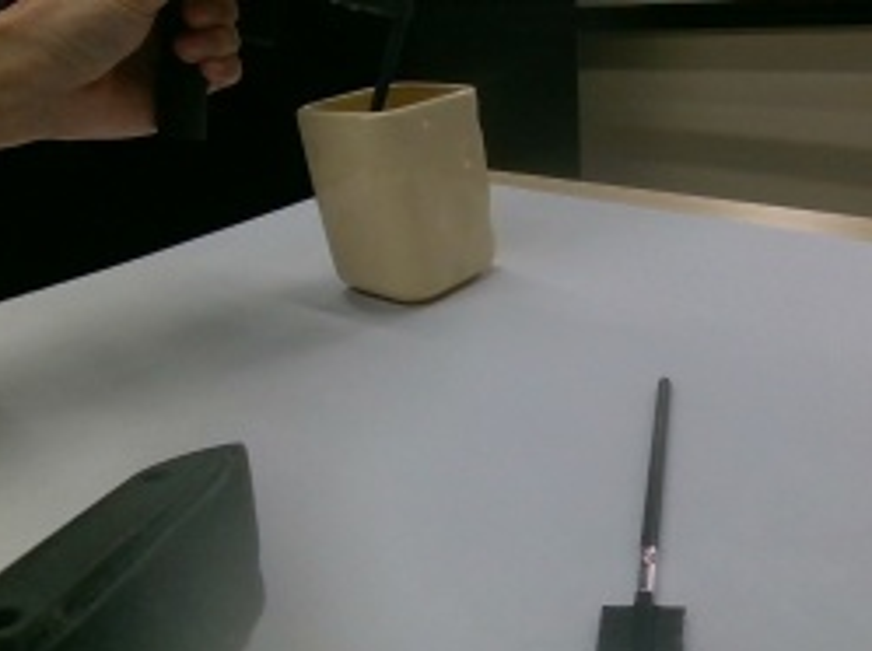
### What does the cup at (x=393, y=159) measure across, in centimeters?
10.0

### Which object lies further away from the lens, the black comb-headed brush at (x=642, y=642) or the cup at (x=393, y=159)?
cup

